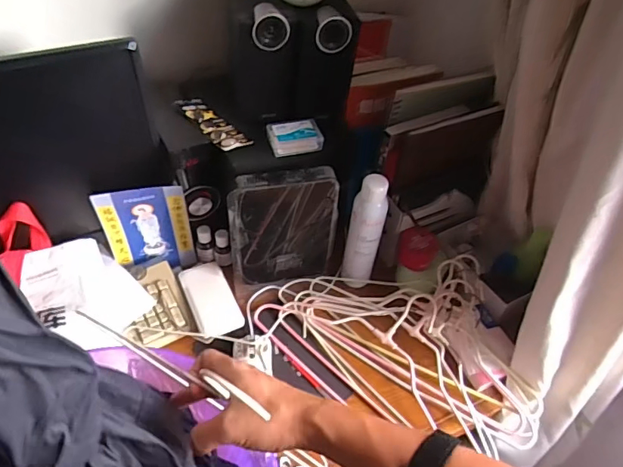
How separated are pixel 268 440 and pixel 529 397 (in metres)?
0.547

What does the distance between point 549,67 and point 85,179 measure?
72.0 centimetres

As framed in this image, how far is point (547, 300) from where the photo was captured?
2.189 feet

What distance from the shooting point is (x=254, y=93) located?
0.791 metres

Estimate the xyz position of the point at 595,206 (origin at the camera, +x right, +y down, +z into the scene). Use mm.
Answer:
(332, -31, 563)

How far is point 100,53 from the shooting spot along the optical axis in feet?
2.117

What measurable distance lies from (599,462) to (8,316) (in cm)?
105.4

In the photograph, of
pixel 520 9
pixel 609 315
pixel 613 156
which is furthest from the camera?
pixel 520 9

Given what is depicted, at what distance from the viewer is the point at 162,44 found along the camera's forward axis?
87.3 cm

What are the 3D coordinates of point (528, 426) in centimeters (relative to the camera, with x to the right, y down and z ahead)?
(33.1, 29.4, 73.3)

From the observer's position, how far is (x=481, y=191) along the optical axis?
3.024ft

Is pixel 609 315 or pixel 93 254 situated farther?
pixel 93 254

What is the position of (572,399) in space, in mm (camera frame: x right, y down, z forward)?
(414, 263, 764)

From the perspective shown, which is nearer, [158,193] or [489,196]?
[158,193]

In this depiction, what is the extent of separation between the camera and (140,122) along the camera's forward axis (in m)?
0.735

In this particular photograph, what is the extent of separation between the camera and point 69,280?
772 millimetres

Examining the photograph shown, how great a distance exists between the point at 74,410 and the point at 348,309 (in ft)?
1.904

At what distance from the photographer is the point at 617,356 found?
0.689 metres

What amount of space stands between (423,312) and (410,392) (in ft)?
0.444

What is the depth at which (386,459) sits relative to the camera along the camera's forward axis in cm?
35.2

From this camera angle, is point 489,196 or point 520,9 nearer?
point 520,9

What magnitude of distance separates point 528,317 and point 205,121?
1.958 feet

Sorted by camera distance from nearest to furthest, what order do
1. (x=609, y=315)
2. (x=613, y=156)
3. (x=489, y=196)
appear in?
(x=613, y=156)
(x=609, y=315)
(x=489, y=196)
